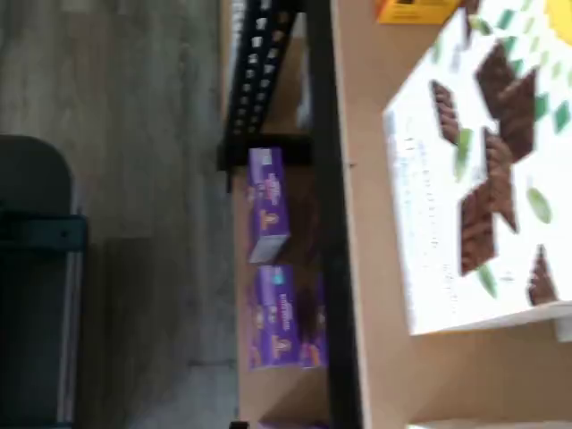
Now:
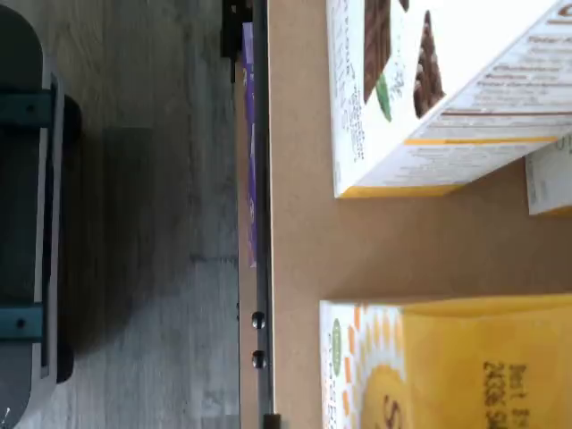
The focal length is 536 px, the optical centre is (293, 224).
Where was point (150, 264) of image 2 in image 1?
[148, 372]
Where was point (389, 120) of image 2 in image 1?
[493, 297]
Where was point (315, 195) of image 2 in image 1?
[396, 334]
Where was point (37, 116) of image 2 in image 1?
[69, 241]
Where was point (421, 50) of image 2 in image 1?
[534, 265]
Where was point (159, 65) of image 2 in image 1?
[158, 179]
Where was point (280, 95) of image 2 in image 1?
[362, 253]
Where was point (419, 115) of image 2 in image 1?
[532, 304]
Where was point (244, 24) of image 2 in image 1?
[251, 149]
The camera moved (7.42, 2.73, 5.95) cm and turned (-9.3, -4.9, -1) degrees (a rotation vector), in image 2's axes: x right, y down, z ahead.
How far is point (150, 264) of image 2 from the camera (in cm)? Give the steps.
In image 1: (148, 372)
Lens distortion: small
With the camera's turn undone = (148, 372) rotated by (9.3, 4.9, 1) degrees = (198, 278)
Parallax in x = 198 - 150 = 48 px
Pixels from centre = 198 - 293 = -95 px
Depth = (focal length · move right - pixels from centre · move ahead) / parallax = (536 · 7.42 - (-95) · 5.95) / 48 = (3977.12 - (-565.25)) / 48 = 4542.37 / 48 = 94.6 cm
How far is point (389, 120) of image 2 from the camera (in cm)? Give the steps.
In image 1: (493, 297)
Lens distortion: small
With the camera's turn undone = (493, 297) rotated by (9.3, 4.9, 1) degrees = (544, 215)
Parallax in x = 544 - 389 = 155 px
Pixels from centre = 544 - 293 = 251 px
Depth = (focal length · move right - pixels from centre · move ahead) / parallax = (536 · 7.42 - 251 · 5.95) / 155 = (3977.12 - 1493.45) / 155 = 2483.67 / 155 = 16.0 cm
